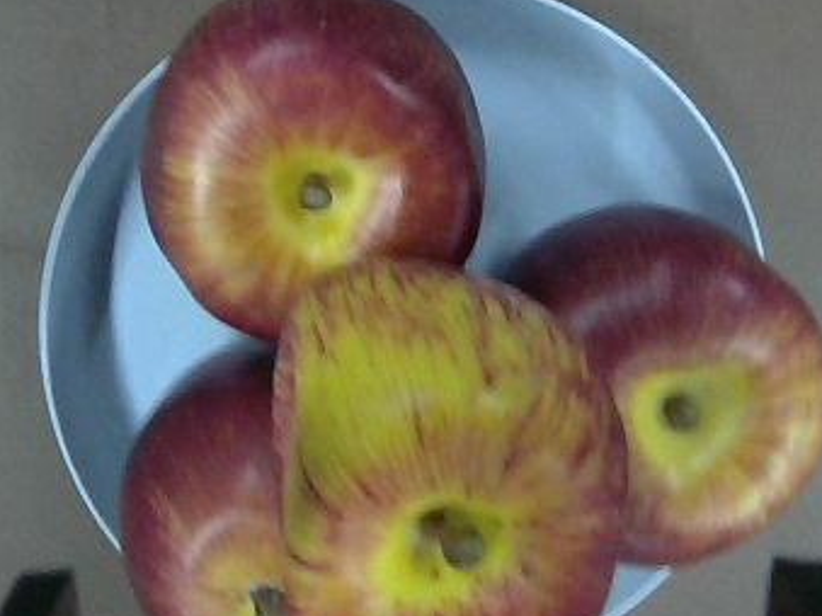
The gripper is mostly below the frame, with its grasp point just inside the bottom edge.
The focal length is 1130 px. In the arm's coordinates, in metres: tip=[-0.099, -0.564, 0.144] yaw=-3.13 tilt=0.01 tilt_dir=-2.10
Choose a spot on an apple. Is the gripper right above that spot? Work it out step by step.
Apple: pixel (314, 141)
Where the gripper would land: (407, 541)
Offset right in the image ≈ -0.013 m
Offset up in the image ≈ 0.060 m
Image right, in the arm's axes = (cos(yaw), sin(yaw)) = (cos(-3.13), sin(-3.13)) = (-1.000, -0.012)
Image up, in the arm's axes = (-sin(yaw), cos(yaw)) = (0.012, -1.000)
Move = offset right × image right + offset up × image up = -0.013 × (-1.000, -0.012) + 0.060 × (0.012, -1.000) = (0.014, -0.060) m
Target = tip + move = (-0.099, -0.564) + (0.014, -0.060) = (-0.085, -0.624) m
Distance to move = √(0.014² + (-0.060)²) = 0.062 m
Lined up (within 0.02 m)? 0.062 ≥ 0.02, so no
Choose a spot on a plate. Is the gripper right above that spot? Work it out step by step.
Plate: pixel (588, 124)
Where the gripper would land: (407, 541)
Offset right in the image ≈ 0.056 m
Offset up in the image ≈ 0.058 m
Image right, in the arm's axes = (cos(yaw), sin(yaw)) = (cos(-3.13), sin(-3.13)) = (-1.000, -0.012)
Image up, in the arm's axes = (-sin(yaw), cos(yaw)) = (0.012, -1.000)
Move = offset right × image right + offset up × image up = 0.056 × (-1.000, -0.012) + 0.058 × (0.012, -1.000) = (-0.055, -0.059) m
Target = tip + move = (-0.099, -0.564) + (-0.055, -0.059) = (-0.154, -0.623) m
Distance to move = √((-0.055)² + (-0.059)²) = 0.081 m
Lined up (within 0.02 m)? 0.081 ≥ 0.02, so no
